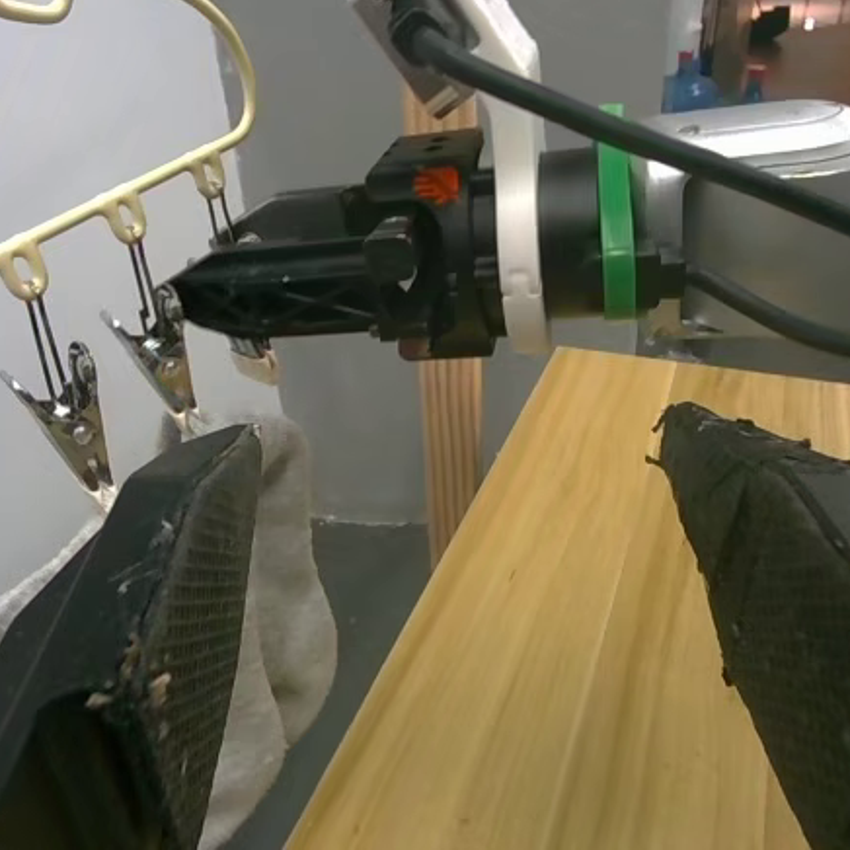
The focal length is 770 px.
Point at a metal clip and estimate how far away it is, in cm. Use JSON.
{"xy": [84, 422], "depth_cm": 22.1}
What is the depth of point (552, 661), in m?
0.363
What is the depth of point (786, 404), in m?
0.523
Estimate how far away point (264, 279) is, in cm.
20.4
